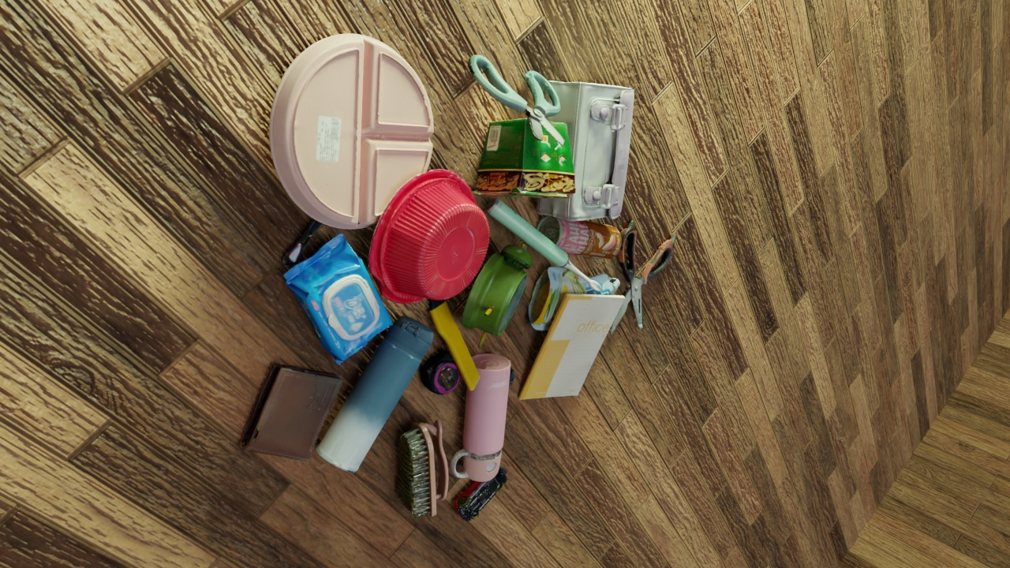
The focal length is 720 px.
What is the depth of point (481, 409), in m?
1.094
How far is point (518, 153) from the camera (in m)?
0.954
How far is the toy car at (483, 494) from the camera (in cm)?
120.3
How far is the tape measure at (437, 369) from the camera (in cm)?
106.6
